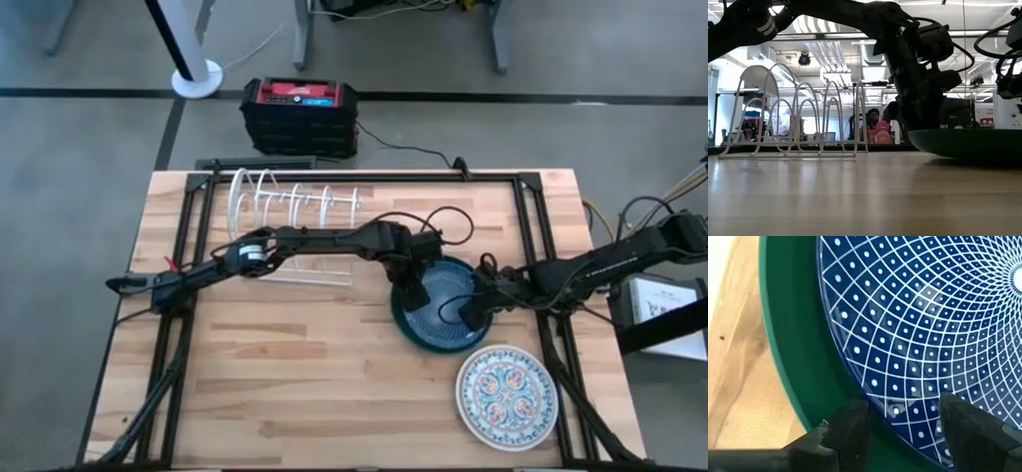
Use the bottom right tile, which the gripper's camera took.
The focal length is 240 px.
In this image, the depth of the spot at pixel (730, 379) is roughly 5.2 in.
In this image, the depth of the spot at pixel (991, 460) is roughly 2.4 in.
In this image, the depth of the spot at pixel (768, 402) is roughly 5.3 in.
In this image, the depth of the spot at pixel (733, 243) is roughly 5.1 in.
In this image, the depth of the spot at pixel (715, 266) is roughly 5.1 in.
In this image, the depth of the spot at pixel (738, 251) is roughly 5.2 in.
